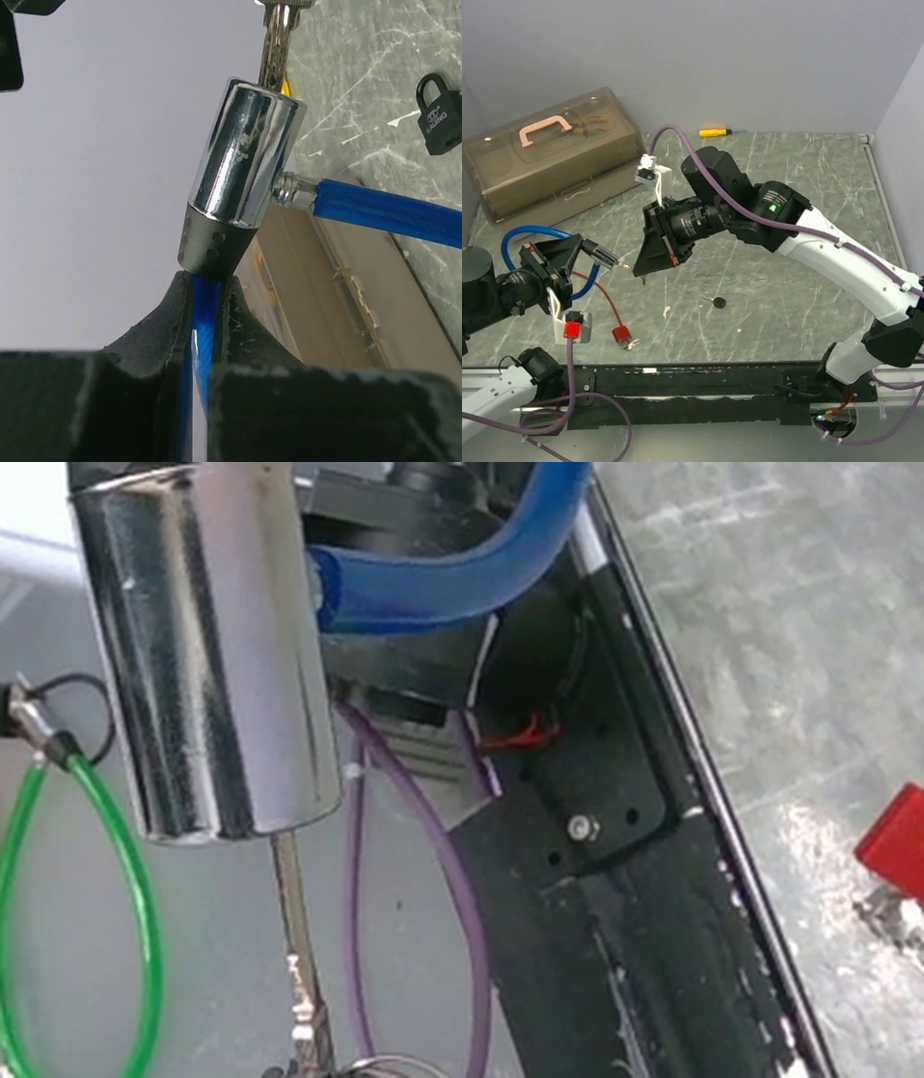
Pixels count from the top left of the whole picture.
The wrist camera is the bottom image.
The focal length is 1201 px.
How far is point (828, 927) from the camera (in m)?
0.440
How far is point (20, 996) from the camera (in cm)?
79.3
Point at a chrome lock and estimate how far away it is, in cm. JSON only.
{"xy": [199, 643], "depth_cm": 13.1}
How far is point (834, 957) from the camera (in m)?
0.438
